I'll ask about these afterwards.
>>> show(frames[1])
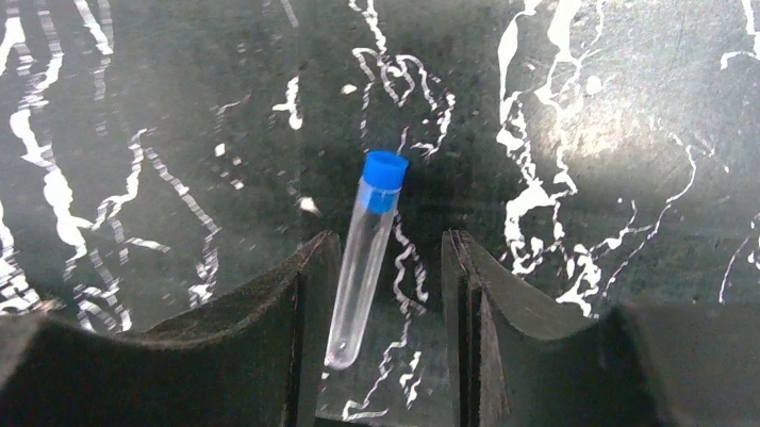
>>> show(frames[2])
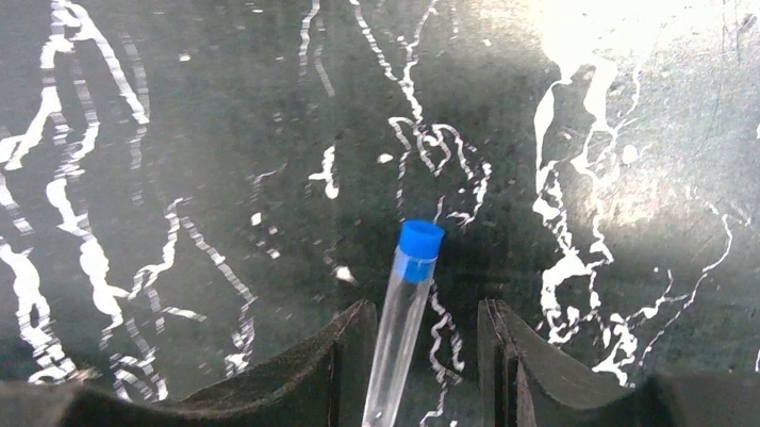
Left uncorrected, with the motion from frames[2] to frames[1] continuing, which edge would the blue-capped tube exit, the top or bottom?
top
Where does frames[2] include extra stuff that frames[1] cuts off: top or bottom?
top
